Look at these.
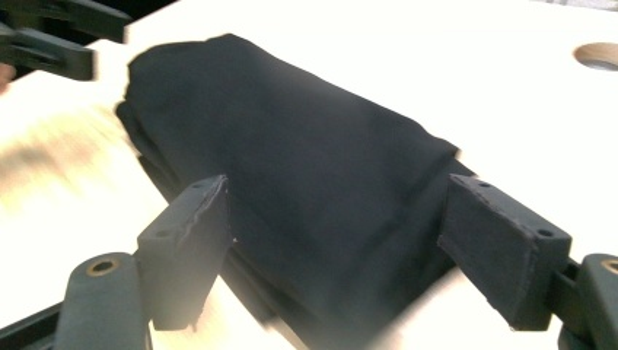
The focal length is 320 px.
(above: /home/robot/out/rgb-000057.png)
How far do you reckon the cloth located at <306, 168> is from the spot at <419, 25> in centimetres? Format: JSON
{"result_cm": 24.9}
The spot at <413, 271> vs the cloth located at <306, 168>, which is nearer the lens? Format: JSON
{"result": "spot at <413, 271>"}
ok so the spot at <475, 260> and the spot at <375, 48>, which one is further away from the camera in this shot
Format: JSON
{"result": "spot at <375, 48>"}
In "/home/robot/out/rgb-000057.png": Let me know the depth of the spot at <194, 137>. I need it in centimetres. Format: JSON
{"result_cm": 24.6}
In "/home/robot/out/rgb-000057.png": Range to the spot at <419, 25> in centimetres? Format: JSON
{"result_cm": 35.5}
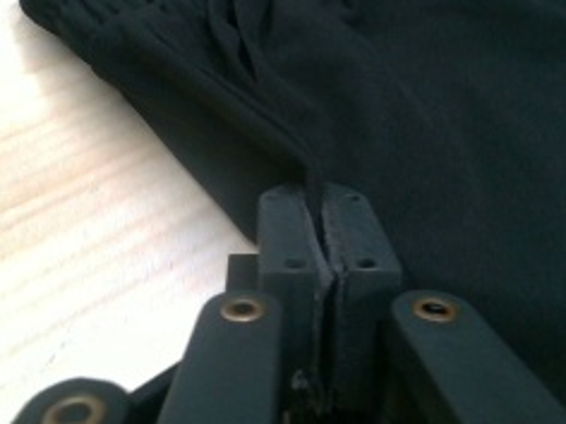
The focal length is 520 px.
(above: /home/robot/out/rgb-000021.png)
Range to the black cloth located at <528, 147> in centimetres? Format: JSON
{"result_cm": 14.6}
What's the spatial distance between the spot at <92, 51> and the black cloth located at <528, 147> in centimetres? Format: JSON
{"result_cm": 11.9}
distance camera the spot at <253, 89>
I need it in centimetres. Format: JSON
{"result_cm": 13.8}
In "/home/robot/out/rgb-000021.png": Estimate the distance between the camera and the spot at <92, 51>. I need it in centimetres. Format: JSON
{"result_cm": 12.6}
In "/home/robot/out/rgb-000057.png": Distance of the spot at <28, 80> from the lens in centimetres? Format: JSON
{"result_cm": 41.3}
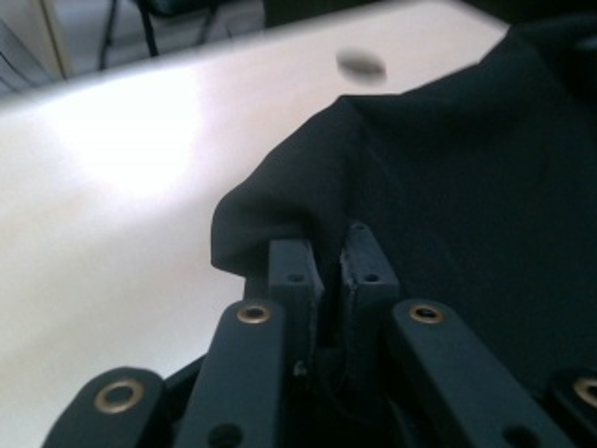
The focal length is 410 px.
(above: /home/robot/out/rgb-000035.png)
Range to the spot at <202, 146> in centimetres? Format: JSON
{"result_cm": 28.7}
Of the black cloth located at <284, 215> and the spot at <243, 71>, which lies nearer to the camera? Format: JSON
{"result": "black cloth located at <284, 215>"}
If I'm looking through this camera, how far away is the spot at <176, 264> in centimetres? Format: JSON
{"result_cm": 22.3}
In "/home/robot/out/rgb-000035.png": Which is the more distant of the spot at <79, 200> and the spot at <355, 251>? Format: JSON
{"result": "spot at <79, 200>"}
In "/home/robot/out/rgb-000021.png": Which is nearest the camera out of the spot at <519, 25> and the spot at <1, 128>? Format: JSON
{"result": "spot at <1, 128>"}
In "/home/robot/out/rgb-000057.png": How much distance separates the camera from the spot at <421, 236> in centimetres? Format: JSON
{"result_cm": 18.0}
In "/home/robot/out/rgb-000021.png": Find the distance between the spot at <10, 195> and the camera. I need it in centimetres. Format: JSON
{"result_cm": 12.3}
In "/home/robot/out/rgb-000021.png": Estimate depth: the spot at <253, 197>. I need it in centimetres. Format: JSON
{"result_cm": 11.5}
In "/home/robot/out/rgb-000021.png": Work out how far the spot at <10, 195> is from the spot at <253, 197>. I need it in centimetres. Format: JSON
{"result_cm": 6.0}
